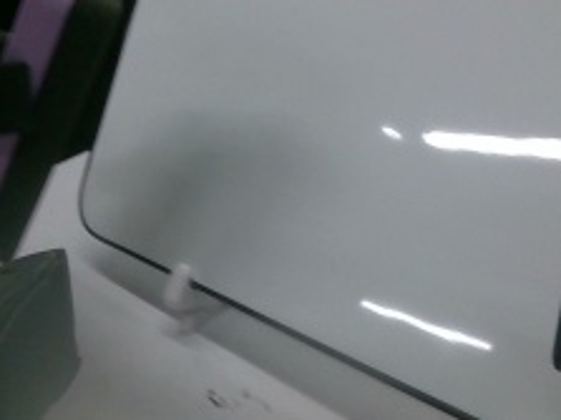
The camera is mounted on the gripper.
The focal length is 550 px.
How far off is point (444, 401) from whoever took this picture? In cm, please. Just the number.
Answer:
17.5
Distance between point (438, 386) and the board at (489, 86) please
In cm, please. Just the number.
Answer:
10.2
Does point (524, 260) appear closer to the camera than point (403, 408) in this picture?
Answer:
Yes
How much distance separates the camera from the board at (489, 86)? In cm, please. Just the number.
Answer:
19.0
